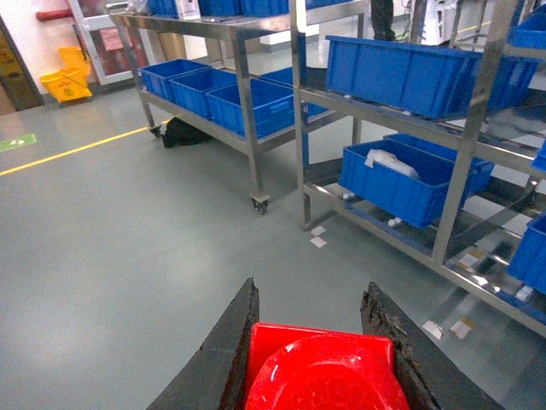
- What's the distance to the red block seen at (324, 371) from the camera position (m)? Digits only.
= 0.07
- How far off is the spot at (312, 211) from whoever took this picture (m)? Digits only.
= 1.77
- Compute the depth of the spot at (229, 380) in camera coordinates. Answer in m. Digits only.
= 0.06
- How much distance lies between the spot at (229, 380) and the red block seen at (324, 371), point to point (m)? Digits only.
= 0.02
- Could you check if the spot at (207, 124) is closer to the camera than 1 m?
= No.
